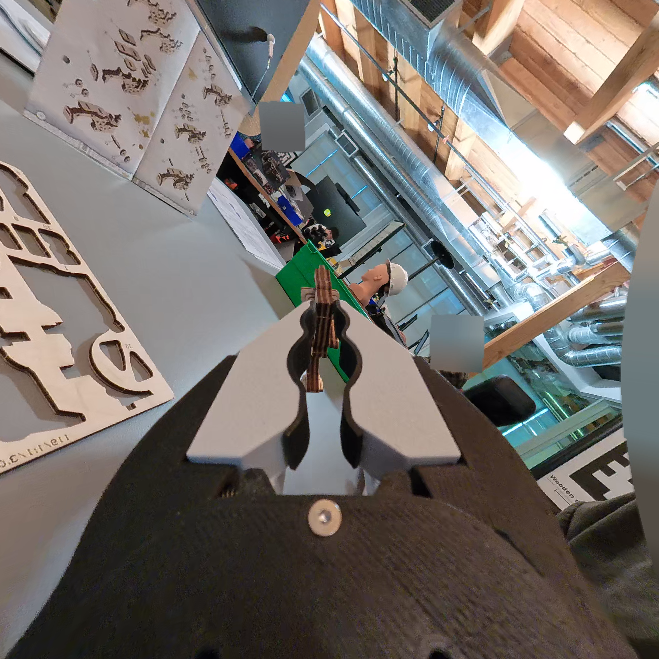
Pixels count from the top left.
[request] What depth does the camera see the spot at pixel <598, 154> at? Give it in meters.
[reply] Approximately 2.566 meters
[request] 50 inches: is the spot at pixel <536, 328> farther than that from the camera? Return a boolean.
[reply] True
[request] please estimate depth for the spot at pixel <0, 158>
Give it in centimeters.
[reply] Approximately 16.1 centimeters
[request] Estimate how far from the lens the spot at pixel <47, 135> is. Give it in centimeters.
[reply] Approximately 21.3 centimeters
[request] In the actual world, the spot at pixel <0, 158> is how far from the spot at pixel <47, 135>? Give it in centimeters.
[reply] Approximately 7.6 centimeters
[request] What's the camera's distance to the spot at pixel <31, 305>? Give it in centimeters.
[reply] Approximately 12.1 centimeters
